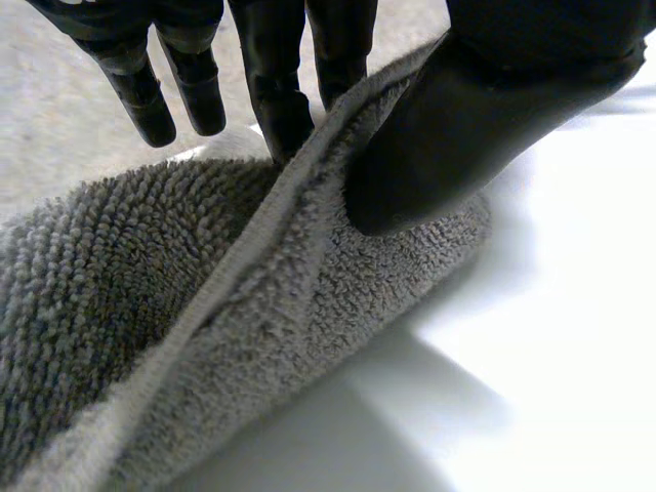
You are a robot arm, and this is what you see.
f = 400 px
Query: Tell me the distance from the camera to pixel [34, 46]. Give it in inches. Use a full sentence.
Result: The distance between the camera and pixel [34, 46] comes out to 22.4 in.
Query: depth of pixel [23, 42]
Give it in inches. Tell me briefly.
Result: The photo places pixel [23, 42] at a depth of 22.1 in.
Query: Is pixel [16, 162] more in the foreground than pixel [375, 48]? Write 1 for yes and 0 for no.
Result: 1
